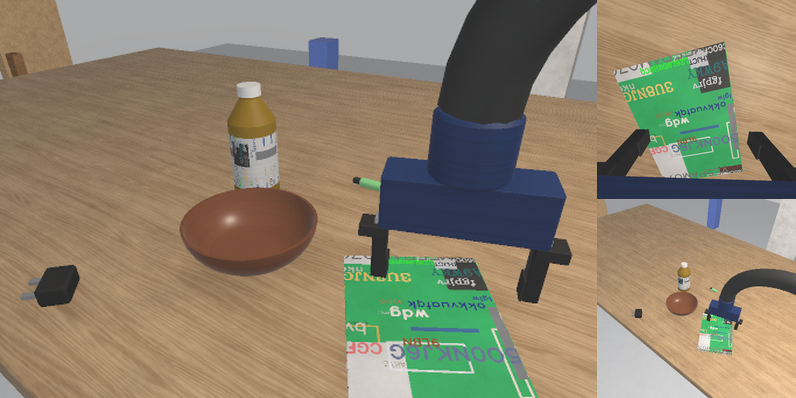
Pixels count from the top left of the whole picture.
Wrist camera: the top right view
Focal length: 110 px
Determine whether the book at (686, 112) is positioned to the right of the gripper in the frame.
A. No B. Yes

A

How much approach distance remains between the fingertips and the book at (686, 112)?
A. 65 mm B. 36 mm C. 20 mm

B

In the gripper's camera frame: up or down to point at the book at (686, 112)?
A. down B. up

B

